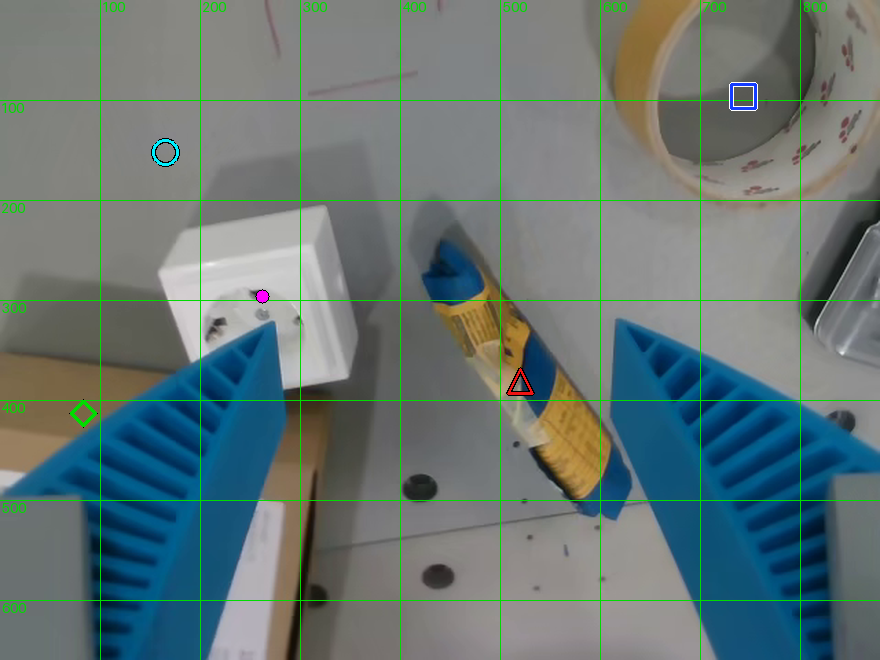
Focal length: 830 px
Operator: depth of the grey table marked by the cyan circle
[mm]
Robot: Around 340 mm
